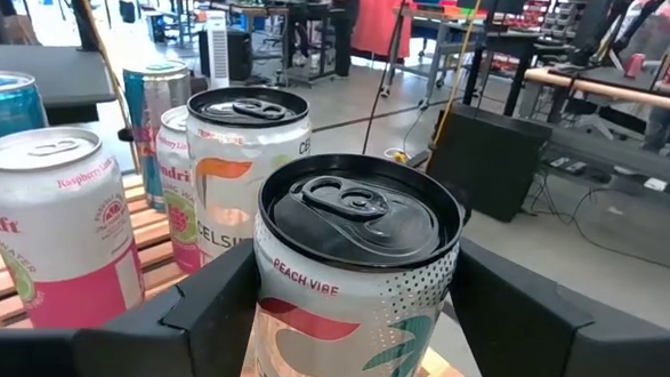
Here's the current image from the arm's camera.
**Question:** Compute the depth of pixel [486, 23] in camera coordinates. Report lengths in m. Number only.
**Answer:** 2.38

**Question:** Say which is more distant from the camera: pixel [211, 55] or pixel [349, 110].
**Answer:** pixel [349, 110]

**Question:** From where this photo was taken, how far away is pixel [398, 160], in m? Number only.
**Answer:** 2.90

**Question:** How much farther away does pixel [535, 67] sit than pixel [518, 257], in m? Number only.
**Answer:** 0.31

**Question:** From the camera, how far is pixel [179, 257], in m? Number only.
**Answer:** 0.28

